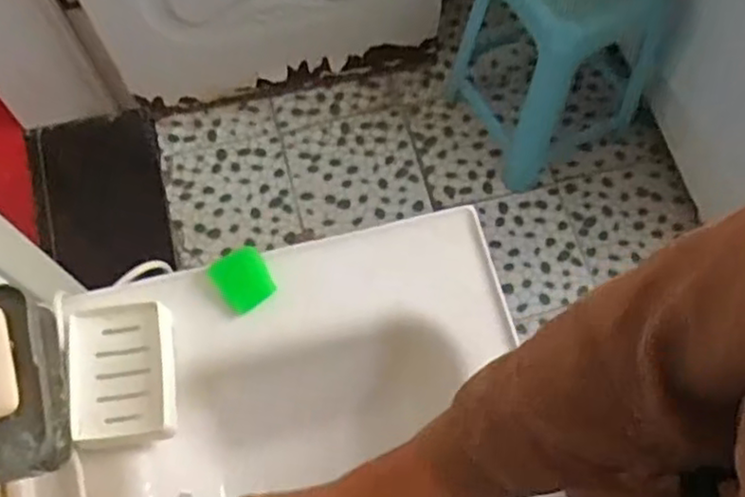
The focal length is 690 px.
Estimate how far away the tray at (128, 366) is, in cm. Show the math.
Edges: (124, 304), (123, 446)
Physical size ≈ 12.9 cm
Size in pixels = √((124 - 123)² + (446 - 304)²) = 142 px
Depth = focal length × physical size / size in pixels = 690 × 12.9 / 142 = 62.7 cm
